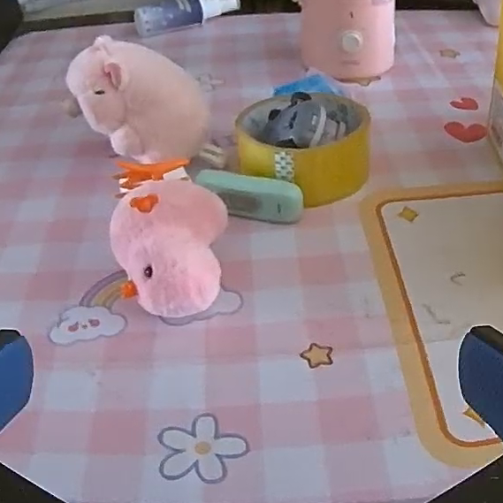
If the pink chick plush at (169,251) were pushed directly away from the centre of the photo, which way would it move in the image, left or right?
Left.
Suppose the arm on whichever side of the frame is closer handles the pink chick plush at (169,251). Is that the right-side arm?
No.
